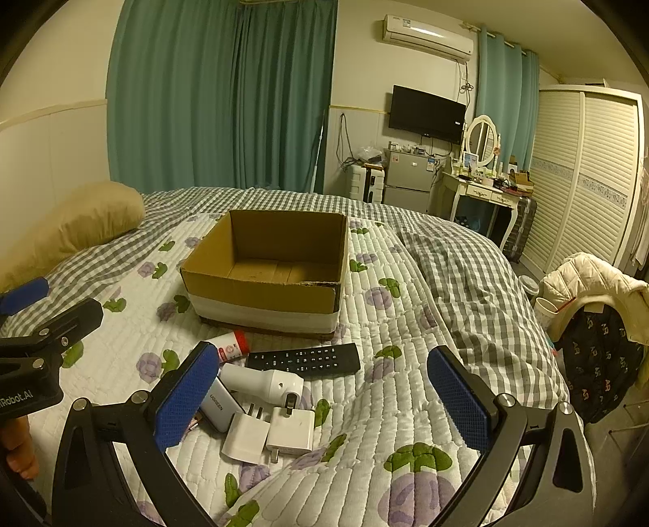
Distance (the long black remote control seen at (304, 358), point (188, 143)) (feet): 5.7
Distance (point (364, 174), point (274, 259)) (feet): 5.3
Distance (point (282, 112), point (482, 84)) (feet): 6.7
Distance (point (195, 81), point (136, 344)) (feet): 6.1
